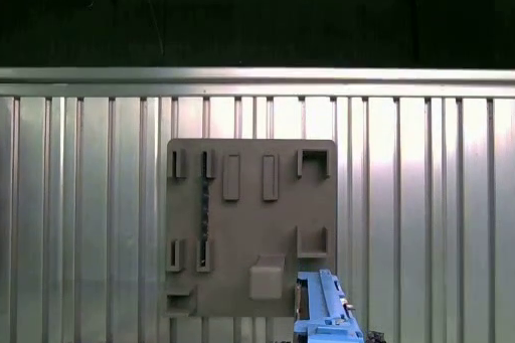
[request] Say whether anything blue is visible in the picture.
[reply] Yes, something blue is visible.
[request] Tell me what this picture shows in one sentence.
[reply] A grey plate with raised holders rests on a ridged silver metal surface, with a blue mechanical part at the bottom edge.
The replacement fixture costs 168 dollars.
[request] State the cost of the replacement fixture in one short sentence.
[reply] The replacement fixture costs 168 dollars.
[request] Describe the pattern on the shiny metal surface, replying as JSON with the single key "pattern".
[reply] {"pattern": "parallel vertical grooves"}
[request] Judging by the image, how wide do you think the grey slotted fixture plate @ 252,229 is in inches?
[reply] 8.2 inches
